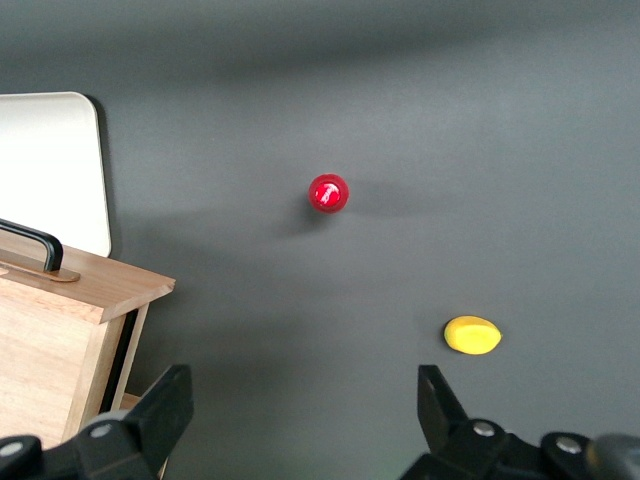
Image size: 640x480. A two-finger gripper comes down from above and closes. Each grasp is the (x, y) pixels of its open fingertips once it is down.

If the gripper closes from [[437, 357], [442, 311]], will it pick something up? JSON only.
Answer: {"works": false, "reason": "slips"}

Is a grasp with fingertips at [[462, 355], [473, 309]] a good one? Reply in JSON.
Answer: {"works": true}

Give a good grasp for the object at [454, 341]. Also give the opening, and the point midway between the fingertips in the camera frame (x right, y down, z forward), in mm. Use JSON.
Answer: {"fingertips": [[453, 354], [485, 310]], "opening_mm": 90, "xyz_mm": [236, 150, 625]}

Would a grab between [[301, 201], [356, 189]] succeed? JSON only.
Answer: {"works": true}

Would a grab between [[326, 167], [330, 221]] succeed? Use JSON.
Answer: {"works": true}

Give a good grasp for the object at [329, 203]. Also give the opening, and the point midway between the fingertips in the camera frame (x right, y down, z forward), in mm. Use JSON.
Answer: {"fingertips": [[325, 168], [331, 220]], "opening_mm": 73, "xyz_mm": [6, -66, 550]}

